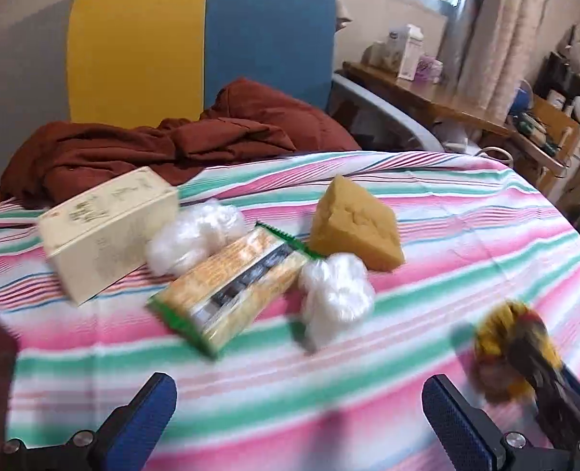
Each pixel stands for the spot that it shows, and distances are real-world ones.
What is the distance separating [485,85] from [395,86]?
0.654m

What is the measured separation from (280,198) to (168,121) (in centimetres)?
35.7

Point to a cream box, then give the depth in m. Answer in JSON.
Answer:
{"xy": [107, 236], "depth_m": 0.159}

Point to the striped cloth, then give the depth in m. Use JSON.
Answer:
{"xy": [300, 433], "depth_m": 0.126}

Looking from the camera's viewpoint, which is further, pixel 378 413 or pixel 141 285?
pixel 141 285

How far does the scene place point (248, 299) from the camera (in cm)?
17.0

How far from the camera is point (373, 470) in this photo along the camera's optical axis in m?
0.111

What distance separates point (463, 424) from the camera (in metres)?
0.064

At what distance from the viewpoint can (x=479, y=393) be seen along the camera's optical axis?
0.148 meters

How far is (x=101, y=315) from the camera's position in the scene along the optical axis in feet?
0.524

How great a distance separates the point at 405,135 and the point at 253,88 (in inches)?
12.62

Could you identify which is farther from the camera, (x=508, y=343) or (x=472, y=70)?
(x=472, y=70)

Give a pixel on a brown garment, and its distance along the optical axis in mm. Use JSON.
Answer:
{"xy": [175, 143], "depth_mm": 287}

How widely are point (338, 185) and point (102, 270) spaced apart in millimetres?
181

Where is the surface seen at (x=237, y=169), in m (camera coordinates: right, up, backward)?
(-0.051, 0.065, -0.281)

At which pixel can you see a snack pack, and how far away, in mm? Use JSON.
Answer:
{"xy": [230, 288], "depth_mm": 170}

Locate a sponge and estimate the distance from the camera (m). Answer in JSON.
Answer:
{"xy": [356, 230], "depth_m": 0.202}

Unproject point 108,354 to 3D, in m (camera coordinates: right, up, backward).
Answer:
(-0.109, -0.065, -0.141)

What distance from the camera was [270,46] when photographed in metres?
0.699

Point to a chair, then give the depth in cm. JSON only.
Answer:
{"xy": [199, 43], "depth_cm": 62.9}

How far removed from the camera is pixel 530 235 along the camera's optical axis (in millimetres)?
315

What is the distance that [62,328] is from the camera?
5.74 inches

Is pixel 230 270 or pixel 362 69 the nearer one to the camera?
pixel 230 270
